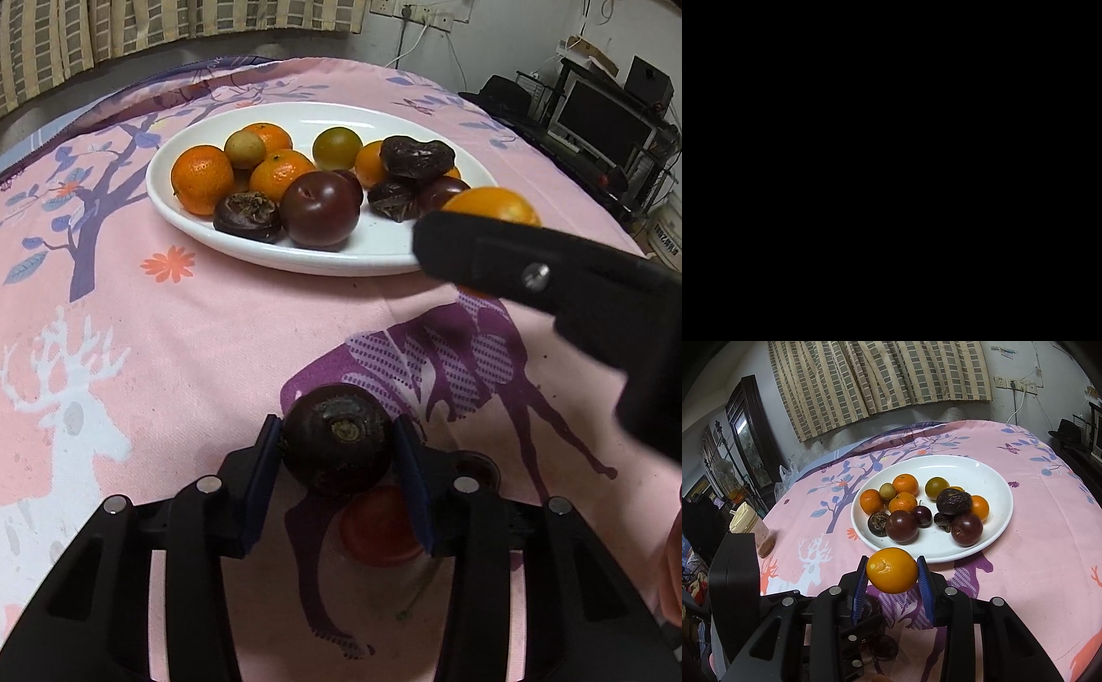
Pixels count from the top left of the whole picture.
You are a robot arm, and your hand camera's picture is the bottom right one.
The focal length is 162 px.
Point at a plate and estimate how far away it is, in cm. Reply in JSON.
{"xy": [991, 472], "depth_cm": 23.9}
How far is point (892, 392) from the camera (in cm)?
72.3
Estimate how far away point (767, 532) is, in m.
0.30
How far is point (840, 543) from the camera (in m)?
0.26
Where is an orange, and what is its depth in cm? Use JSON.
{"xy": [892, 570], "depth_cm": 9.7}
